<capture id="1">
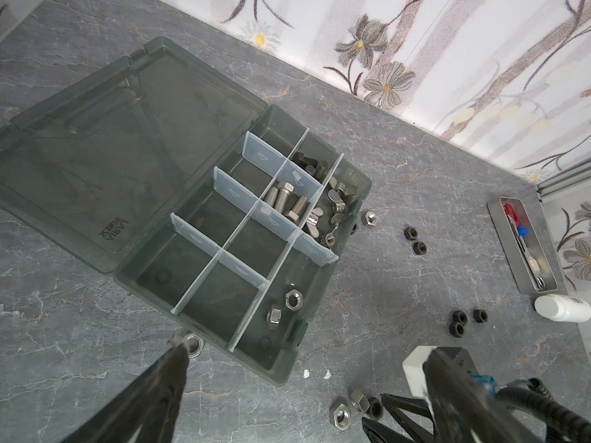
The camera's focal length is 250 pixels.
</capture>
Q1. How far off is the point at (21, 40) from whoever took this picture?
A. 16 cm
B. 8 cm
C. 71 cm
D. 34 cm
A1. D

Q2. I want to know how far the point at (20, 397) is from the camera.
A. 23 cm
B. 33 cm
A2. A

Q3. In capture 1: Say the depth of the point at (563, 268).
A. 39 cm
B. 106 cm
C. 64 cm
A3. C

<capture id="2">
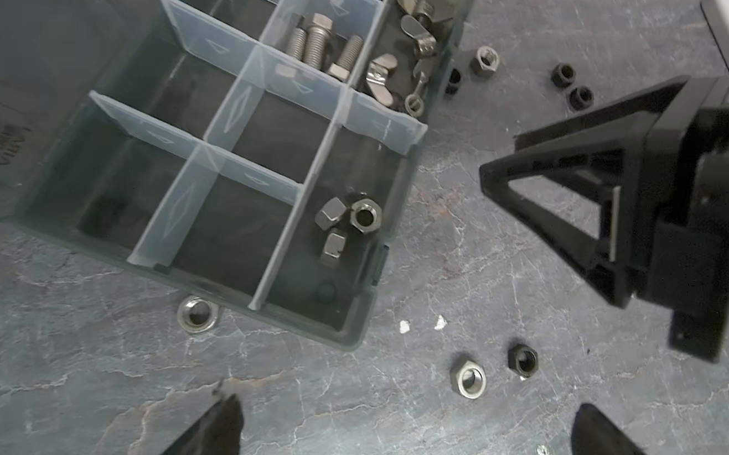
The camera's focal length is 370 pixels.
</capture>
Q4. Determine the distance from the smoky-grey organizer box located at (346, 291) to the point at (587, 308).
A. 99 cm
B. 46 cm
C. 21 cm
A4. C

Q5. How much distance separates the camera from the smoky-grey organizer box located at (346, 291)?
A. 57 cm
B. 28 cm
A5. B

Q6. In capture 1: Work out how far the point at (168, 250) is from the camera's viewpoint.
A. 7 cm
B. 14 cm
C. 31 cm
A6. C

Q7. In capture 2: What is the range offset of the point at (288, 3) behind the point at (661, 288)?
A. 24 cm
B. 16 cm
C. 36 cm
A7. B

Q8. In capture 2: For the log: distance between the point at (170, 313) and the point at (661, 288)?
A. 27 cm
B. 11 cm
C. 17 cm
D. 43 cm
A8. A

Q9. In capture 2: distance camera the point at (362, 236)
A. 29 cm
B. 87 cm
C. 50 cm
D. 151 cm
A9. A

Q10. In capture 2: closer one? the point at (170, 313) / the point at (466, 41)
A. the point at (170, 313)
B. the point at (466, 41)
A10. A

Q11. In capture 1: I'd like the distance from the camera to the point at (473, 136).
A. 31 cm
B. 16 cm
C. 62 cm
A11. C

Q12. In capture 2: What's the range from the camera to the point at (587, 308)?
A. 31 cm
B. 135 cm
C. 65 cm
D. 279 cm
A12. A

